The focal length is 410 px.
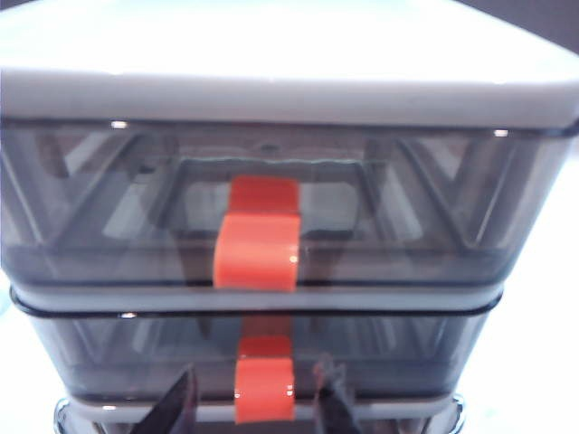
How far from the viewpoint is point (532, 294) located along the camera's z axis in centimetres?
26.1

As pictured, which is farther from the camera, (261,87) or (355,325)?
(355,325)

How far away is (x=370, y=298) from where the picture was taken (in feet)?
0.371

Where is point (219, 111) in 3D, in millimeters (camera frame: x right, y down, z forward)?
(-16, -22, 86)

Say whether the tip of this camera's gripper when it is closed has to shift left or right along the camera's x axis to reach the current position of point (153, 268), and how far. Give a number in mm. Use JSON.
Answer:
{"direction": "left", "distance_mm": 28}

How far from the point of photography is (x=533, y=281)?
271 millimetres

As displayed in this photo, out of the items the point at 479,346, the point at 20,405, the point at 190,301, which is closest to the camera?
the point at 190,301

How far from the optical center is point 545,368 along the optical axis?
21.5 cm

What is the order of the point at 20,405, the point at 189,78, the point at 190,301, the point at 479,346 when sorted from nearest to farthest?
the point at 189,78 → the point at 190,301 → the point at 20,405 → the point at 479,346

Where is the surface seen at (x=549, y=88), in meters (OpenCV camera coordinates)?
(0.052, -0.027, 0.085)

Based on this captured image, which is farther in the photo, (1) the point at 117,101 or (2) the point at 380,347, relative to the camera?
(2) the point at 380,347

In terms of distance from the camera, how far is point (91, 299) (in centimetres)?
10.9

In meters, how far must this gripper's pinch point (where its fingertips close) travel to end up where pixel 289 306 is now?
0.024

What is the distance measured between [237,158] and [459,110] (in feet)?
0.159

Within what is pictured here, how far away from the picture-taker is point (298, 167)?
94mm

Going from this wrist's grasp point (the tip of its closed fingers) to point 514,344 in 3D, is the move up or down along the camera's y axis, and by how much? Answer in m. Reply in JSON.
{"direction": "down", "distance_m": 0.031}

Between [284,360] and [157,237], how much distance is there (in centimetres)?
5.2

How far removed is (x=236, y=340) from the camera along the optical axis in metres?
0.122

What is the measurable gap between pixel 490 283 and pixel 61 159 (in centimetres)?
11.2

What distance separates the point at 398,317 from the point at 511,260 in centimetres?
3.4

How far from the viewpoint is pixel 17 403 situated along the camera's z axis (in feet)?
0.614

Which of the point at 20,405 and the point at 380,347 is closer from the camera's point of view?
the point at 380,347

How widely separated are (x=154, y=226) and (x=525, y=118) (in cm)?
8.7

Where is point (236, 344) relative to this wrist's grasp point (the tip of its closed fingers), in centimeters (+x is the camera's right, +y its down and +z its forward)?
(-0.9, 0.0, 2.8)

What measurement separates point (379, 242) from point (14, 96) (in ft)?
0.289

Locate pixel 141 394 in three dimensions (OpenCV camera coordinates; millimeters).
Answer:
(-50, 57, 133)

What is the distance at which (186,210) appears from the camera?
3.88 inches
